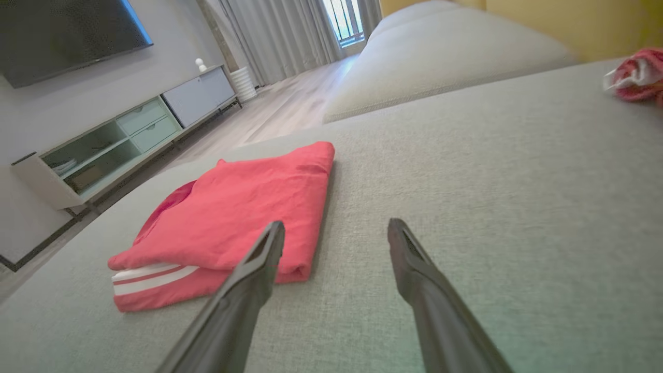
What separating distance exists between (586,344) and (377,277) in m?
0.104

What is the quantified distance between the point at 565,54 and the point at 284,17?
3.733 meters

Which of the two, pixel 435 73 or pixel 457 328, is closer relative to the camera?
pixel 457 328

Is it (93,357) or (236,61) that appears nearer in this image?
(93,357)

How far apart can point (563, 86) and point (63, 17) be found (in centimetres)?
289.5

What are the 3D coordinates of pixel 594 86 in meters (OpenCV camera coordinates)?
(0.273, -0.125, 0.250)

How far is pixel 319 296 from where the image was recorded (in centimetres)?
17.0

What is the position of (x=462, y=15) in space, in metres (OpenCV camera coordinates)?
(0.489, -0.715, 0.927)

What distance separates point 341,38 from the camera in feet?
11.136

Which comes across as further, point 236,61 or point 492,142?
point 236,61

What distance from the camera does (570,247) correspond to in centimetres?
13.8

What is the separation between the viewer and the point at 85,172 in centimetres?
164.8

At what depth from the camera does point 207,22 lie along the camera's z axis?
290.3 cm

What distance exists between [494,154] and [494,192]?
4.8 centimetres

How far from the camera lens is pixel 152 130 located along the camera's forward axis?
198.8 cm

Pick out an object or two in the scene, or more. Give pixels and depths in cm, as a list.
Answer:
- TV cabinet [119, 139]: 181.2 cm

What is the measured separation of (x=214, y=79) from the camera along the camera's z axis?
8.670 feet

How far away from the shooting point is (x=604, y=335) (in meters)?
0.107
